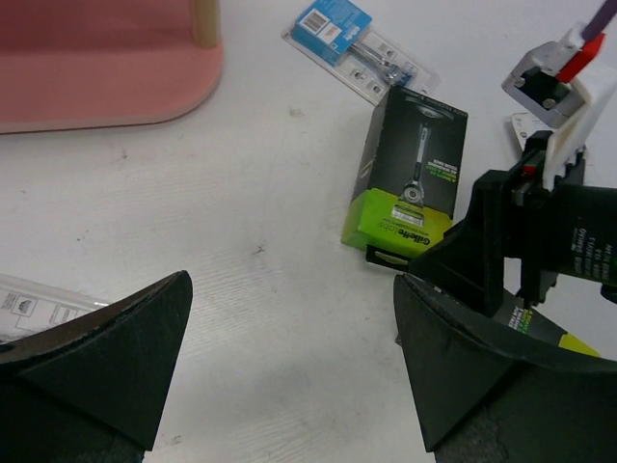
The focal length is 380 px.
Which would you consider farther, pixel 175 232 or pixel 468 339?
pixel 175 232

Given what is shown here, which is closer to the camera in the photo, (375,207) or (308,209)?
(375,207)

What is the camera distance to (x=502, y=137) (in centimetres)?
50.9

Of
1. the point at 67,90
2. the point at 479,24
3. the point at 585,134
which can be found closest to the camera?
the point at 585,134

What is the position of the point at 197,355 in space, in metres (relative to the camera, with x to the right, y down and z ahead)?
(-0.102, 0.111, 0.352)

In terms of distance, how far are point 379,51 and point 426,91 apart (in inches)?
3.21

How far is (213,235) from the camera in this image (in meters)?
0.386

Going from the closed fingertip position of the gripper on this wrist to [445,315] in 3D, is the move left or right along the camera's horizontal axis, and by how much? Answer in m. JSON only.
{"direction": "right", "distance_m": 0.041}

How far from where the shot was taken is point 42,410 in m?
0.067

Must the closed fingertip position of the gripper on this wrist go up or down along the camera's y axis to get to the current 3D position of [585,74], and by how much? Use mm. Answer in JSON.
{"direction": "up", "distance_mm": 100}

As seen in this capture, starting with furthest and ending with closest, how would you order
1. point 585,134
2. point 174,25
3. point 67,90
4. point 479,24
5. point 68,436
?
point 479,24 > point 174,25 > point 67,90 > point 585,134 > point 68,436

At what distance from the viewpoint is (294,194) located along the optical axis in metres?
0.418

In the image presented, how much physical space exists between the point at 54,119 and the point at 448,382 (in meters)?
0.407

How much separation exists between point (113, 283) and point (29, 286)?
6.9 centimetres

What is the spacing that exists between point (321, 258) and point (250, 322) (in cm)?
10.0

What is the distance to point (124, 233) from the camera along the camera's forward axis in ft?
1.205

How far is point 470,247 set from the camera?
254 millimetres

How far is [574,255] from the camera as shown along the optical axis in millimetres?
214

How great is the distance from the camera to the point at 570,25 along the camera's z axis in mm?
605

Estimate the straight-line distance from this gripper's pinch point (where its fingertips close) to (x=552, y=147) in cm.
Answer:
17.2

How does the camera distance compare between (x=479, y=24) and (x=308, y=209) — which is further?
(x=479, y=24)

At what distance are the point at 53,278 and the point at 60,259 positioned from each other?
1.8 centimetres

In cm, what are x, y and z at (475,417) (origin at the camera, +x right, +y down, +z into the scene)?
(3.6, 3.8, 7.9)

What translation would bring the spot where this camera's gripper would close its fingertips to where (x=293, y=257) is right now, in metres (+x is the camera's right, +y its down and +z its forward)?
(-0.009, 0.005, 0.249)

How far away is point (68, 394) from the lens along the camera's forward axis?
75 millimetres

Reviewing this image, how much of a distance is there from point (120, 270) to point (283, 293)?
15.8 cm

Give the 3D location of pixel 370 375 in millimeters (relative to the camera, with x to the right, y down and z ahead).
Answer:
(65, 141, 381)
